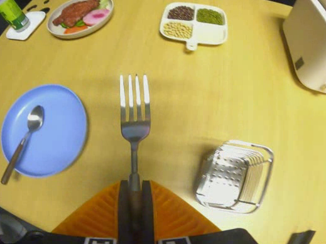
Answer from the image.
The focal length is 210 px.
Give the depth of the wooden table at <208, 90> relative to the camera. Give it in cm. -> 37.8 cm
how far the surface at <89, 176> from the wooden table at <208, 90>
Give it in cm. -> 28.0 cm
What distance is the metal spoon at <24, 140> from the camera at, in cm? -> 33.5 cm
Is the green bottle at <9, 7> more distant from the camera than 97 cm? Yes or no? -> No
